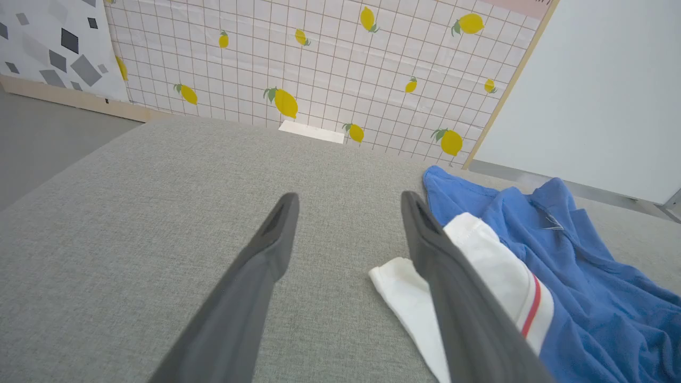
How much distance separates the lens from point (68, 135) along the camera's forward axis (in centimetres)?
84.6

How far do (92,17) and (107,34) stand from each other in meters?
0.06

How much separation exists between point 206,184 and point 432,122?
78.8 centimetres

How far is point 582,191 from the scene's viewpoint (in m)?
1.20

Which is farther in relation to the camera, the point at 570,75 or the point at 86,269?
the point at 570,75

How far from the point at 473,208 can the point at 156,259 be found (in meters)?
0.32

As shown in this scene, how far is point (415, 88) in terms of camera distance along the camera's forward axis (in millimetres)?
819

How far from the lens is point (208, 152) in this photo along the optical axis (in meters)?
0.32

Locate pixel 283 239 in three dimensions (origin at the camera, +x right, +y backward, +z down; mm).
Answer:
(-19, -85, 19)

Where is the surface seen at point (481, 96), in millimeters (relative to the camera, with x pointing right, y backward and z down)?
(450, -817, -271)

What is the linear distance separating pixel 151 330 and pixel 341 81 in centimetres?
79.5

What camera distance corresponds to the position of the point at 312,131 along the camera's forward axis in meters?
0.90

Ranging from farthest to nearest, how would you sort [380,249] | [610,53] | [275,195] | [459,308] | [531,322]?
[610,53] → [275,195] → [380,249] → [531,322] → [459,308]

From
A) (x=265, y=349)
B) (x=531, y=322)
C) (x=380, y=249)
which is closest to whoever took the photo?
(x=265, y=349)

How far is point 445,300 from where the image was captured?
66mm

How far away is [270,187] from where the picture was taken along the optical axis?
281mm

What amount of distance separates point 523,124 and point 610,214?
742mm

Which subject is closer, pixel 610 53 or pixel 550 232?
pixel 550 232

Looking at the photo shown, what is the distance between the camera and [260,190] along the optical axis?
274 millimetres

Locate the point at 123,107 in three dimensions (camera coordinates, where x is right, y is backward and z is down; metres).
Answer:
(-0.809, -0.936, -0.276)

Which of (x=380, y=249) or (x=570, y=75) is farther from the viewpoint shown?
(x=570, y=75)

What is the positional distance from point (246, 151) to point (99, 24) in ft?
2.90

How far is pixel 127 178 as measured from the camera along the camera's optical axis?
0.26m
